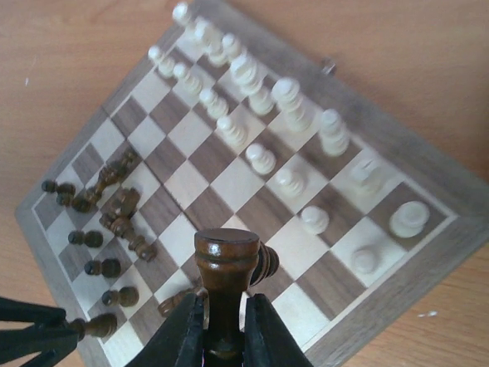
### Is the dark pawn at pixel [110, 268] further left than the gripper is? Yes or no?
Yes

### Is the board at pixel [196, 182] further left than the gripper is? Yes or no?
Yes

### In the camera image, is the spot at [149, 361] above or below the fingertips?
The spot at [149, 361] appears below the fingertips in the camera image.

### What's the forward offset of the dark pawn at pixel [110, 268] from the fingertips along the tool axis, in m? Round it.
In the pointing direction, the distance still to close between the jaws and the dark pawn at pixel [110, 268] is 0.13 meters.

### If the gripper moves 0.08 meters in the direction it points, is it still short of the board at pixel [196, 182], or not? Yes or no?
Yes

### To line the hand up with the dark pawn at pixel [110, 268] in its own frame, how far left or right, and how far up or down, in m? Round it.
The alignment correction needed for the dark pawn at pixel [110, 268] in the end effector's frame is 0.09 meters left and 0.09 meters down.

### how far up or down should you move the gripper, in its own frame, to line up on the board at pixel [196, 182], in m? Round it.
The gripper's vertical error to the board at pixel [196, 182], expressed in its own frame, is 0.03 meters down.

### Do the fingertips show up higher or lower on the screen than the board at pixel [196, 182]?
The fingertips are lower in the image.

